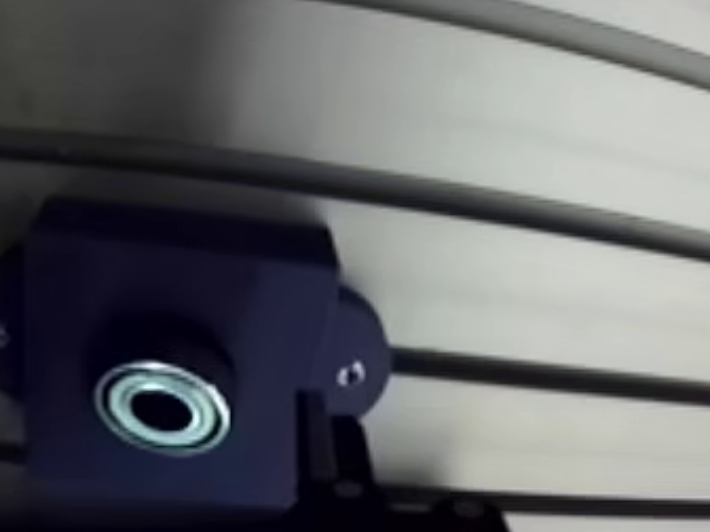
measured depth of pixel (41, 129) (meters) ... 0.197
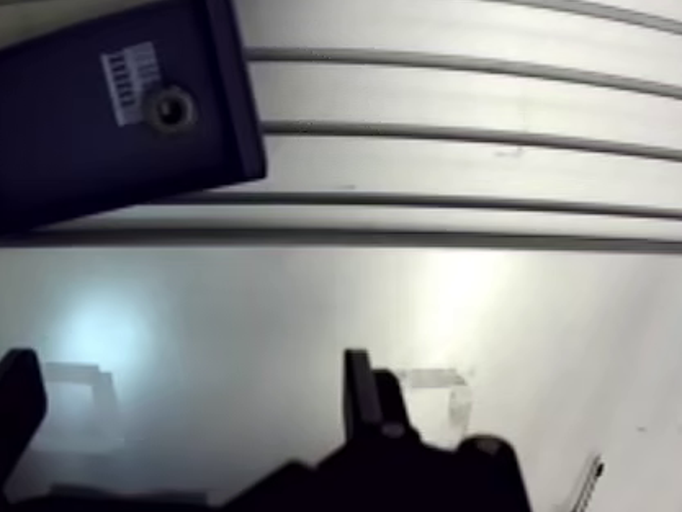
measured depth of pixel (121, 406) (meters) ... 0.489
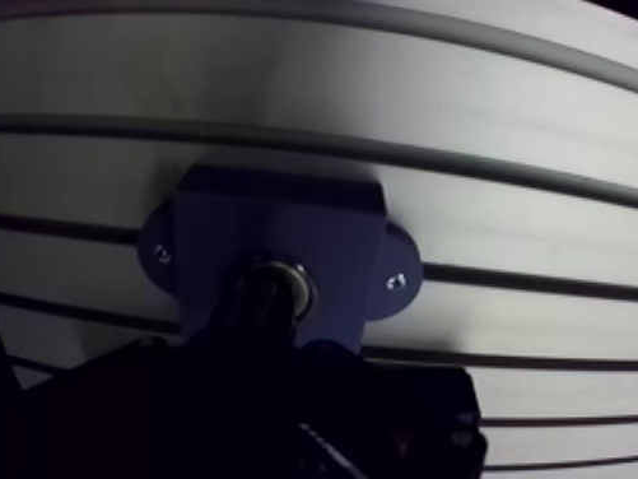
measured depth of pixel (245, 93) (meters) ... 0.171
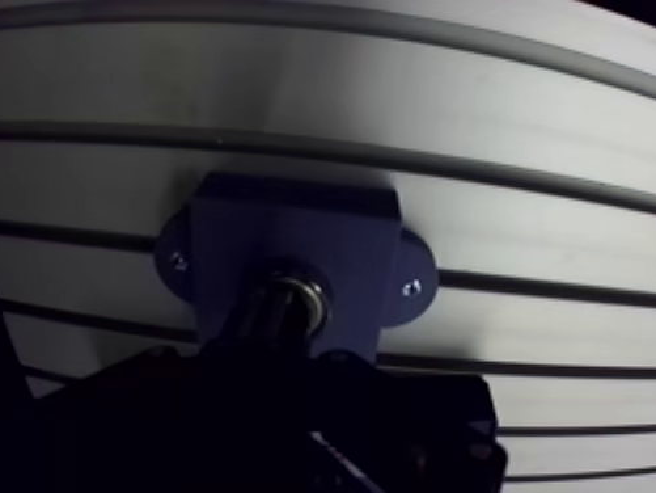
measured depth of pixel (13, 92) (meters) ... 0.178
